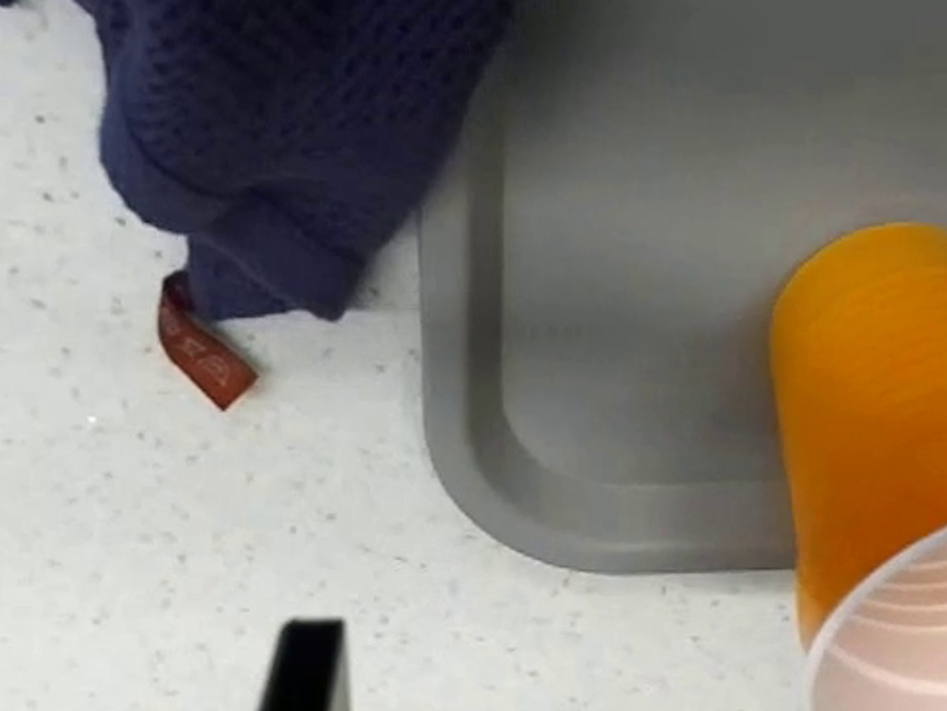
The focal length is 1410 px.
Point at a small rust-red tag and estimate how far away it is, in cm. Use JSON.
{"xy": [206, 357], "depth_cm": 35.2}
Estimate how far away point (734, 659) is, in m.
0.445
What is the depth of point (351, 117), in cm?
26.0
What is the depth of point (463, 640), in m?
0.435
